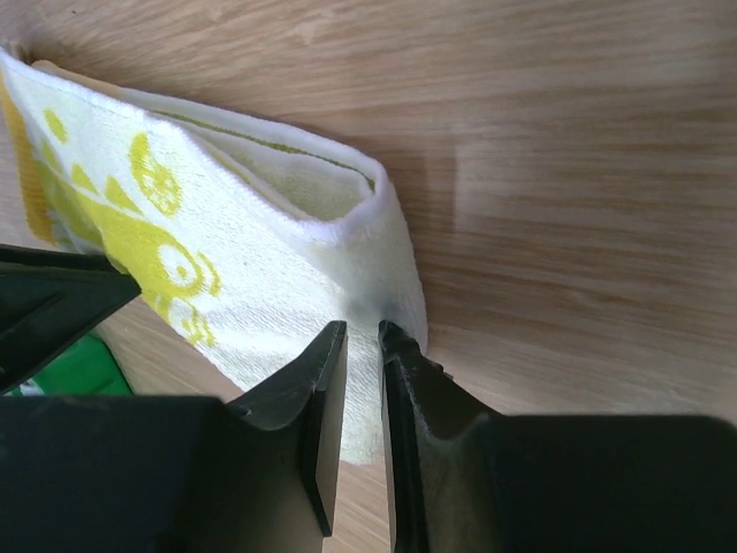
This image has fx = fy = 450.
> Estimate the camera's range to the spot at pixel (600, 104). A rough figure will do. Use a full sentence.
The spot at pixel (600, 104) has a depth from the camera of 9 cm.
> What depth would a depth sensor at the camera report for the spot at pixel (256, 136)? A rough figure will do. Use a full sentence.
The camera is separated from the spot at pixel (256, 136) by 15 cm.
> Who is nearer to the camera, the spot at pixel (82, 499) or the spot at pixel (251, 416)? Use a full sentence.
Of the spot at pixel (251, 416) and the spot at pixel (82, 499), the one nearer the lens is the spot at pixel (82, 499).
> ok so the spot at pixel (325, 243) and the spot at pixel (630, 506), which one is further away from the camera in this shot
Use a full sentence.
Of the spot at pixel (325, 243) and the spot at pixel (630, 506), the one sitting further away is the spot at pixel (325, 243).
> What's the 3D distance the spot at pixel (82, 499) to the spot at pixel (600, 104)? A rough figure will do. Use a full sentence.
The distance of the spot at pixel (82, 499) from the spot at pixel (600, 104) is about 10 cm.
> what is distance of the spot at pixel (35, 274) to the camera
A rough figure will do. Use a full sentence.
Seen from the camera, the spot at pixel (35, 274) lies at a depth of 22 cm.
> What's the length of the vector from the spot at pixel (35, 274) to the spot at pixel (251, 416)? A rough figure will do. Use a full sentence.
A straight line from the spot at pixel (35, 274) to the spot at pixel (251, 416) would be 21 cm long.
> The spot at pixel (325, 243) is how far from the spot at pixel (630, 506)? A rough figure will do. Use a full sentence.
The distance of the spot at pixel (630, 506) from the spot at pixel (325, 243) is about 12 cm.
